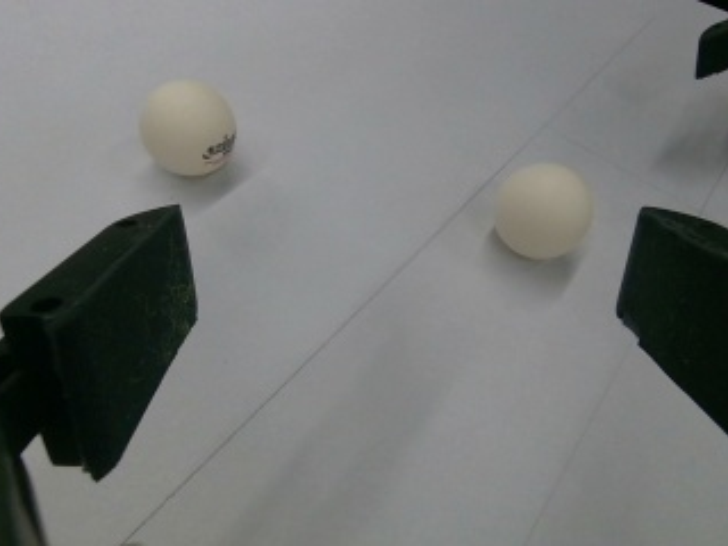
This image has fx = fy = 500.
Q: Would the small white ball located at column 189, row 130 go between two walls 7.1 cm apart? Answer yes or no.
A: yes
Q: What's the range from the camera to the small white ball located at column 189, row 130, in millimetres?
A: 200 mm
